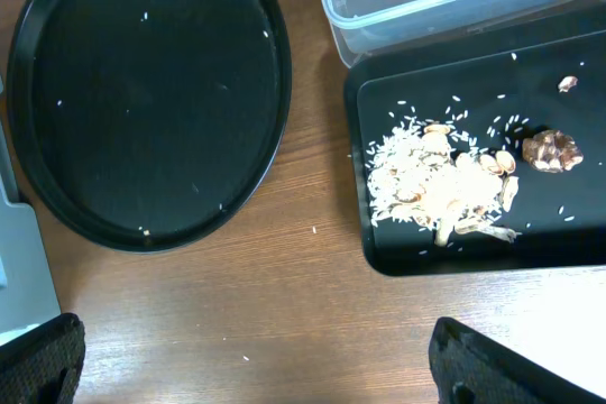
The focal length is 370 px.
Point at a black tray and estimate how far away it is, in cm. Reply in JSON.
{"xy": [466, 67], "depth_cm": 31.6}
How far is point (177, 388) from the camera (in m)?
0.43
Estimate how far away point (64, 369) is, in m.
0.09
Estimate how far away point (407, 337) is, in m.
0.35
